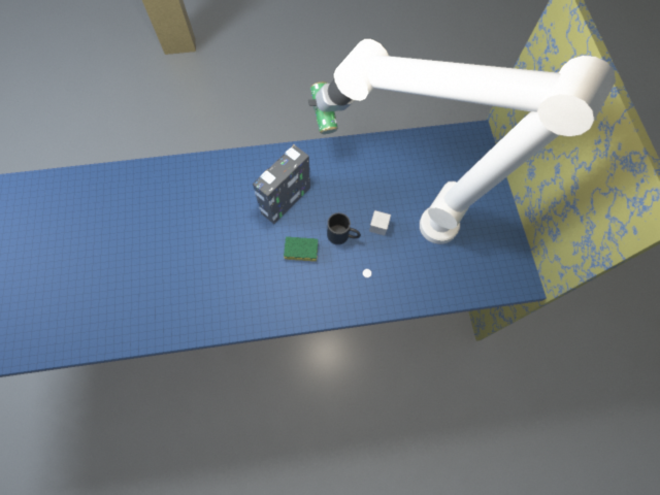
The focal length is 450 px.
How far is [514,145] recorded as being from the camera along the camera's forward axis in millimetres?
917

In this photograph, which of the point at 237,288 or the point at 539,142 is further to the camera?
the point at 237,288

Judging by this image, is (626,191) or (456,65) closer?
(456,65)

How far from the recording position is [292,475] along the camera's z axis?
1.76 metres

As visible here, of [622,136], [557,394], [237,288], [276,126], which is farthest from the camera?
[276,126]

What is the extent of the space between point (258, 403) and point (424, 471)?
27.92 inches

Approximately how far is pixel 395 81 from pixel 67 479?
1863 mm

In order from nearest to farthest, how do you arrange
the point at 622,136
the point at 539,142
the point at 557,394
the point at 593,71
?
the point at 593,71 < the point at 539,142 < the point at 622,136 < the point at 557,394

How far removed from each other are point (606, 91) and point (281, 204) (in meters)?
0.86

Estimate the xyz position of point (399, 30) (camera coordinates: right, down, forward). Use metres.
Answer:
(0.402, -1.254, 2.613)

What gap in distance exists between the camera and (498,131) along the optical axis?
1510 millimetres

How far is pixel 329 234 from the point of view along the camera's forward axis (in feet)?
4.44

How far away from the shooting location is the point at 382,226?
136.5 centimetres

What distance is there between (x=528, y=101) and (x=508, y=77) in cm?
5.7

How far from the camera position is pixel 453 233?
1.38 m

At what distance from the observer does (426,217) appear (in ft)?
4.58

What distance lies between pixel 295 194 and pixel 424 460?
1179 mm

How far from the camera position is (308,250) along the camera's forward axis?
1355 millimetres

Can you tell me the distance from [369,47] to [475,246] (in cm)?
69.2

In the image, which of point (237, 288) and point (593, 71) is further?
point (237, 288)

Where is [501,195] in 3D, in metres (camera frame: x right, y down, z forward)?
(0.557, -0.169, 1.468)

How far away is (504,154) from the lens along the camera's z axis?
95.1 cm

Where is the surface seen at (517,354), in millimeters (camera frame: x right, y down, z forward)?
(804, 459, 1944)
